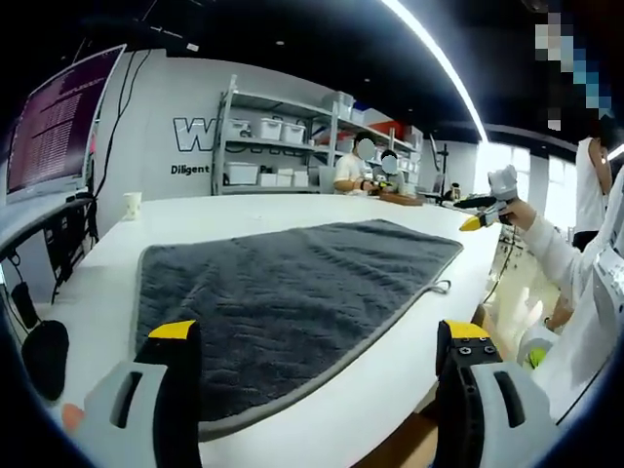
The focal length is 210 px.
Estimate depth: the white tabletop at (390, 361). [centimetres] The white tabletop at (390, 361) sits about 14.7 cm away.
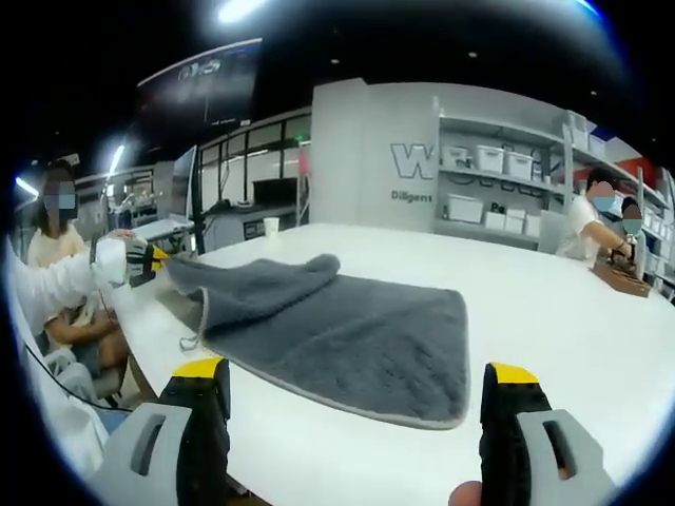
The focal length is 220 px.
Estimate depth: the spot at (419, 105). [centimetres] The spot at (419, 105) sits about 226.4 cm away.
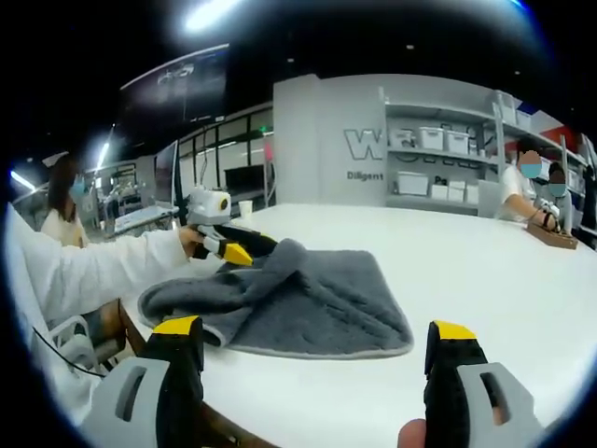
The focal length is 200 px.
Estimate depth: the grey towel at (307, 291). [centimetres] The grey towel at (307, 291) sits about 32.9 cm away.
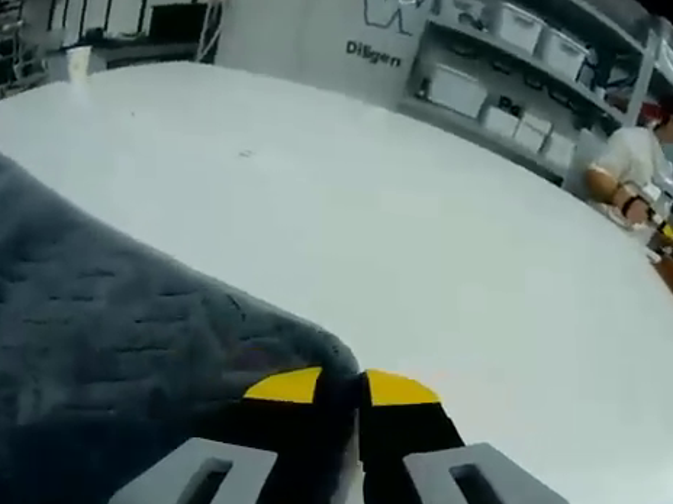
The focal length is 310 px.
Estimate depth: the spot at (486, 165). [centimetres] The spot at (486, 165) sits about 56.1 cm away.
